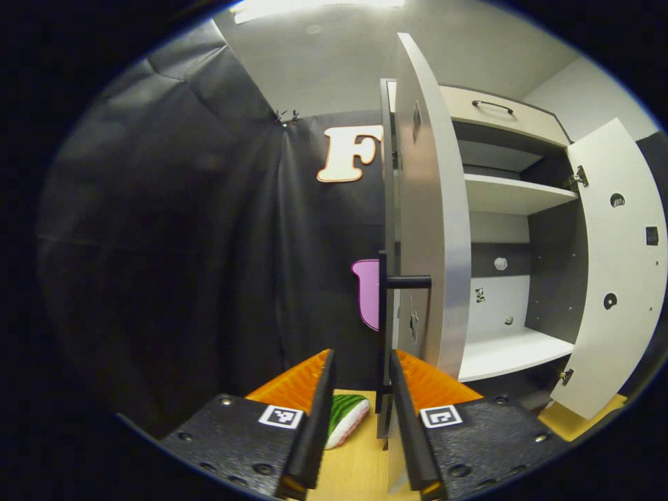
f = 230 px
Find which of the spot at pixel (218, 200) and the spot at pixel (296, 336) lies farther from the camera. The spot at pixel (296, 336).
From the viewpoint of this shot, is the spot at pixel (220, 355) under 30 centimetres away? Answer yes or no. No.
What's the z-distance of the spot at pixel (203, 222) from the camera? 54.1 centimetres.
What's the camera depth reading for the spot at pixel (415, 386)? 7.8 centimetres.
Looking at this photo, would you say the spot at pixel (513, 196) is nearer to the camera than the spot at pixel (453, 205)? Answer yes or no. No.
